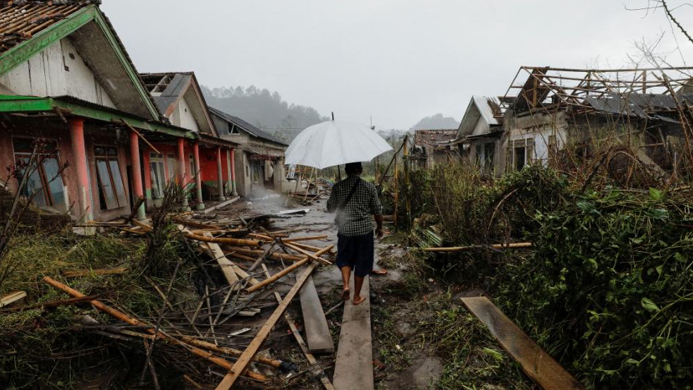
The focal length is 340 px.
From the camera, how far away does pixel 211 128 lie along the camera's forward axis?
19084 mm

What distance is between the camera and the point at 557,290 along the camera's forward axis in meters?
2.56

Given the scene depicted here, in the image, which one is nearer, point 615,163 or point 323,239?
point 615,163

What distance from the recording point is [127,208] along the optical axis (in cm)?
1111

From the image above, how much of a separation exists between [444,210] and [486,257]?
1534 millimetres

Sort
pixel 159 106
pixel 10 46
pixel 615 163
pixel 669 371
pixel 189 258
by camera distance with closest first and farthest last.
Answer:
pixel 669 371 → pixel 615 163 → pixel 189 258 → pixel 10 46 → pixel 159 106

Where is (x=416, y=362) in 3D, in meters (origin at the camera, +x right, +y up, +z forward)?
(0.67, -1.59, 3.13)

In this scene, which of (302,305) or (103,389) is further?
(302,305)

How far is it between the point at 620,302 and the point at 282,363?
107 inches

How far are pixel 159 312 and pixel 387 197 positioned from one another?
803cm

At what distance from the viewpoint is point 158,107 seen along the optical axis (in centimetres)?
1324

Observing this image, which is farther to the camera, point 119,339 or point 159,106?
point 159,106

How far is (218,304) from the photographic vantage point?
4348 mm

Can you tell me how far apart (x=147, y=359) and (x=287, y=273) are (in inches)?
102

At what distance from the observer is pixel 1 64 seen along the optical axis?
6553 mm

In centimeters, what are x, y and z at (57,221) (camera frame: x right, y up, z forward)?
(-526, -50, 636)

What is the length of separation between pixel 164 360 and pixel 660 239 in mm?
3724

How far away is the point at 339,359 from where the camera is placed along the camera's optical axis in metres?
3.12

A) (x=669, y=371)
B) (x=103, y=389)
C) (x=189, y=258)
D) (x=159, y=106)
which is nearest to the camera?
(x=669, y=371)

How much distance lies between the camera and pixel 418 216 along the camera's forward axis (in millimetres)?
7976

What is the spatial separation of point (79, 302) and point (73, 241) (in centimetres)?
300

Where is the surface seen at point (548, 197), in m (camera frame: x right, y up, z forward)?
(2.21, -0.03, 3.58)

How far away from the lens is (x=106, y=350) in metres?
2.92
